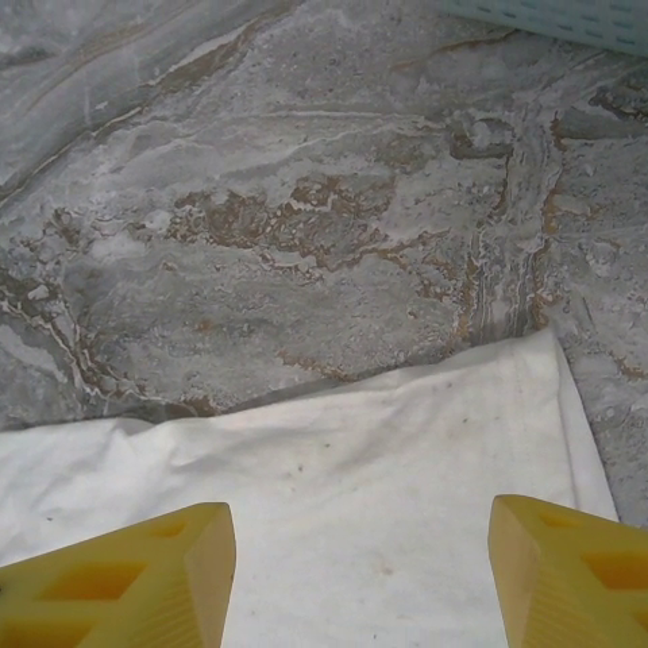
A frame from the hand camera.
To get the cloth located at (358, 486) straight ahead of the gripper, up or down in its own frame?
Down
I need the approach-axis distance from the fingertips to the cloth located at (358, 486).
3.8 in
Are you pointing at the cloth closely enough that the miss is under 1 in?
No
